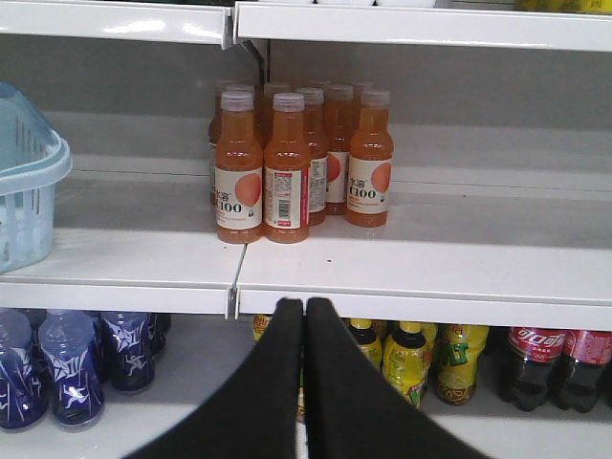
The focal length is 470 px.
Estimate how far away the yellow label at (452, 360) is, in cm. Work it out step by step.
Actual size ≈ 6.0 cm
Endpoints: (439, 358), (477, 366)
Size in the image = sqrt((477 - 439)^2 + (366 - 358)^2) = 39 px
Depth = focal length * actual size / size in the image = 470 * 6.0 / 39 = 72.3 cm
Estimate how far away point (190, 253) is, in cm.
61.5
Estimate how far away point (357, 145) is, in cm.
68.2
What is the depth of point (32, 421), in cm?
71.1
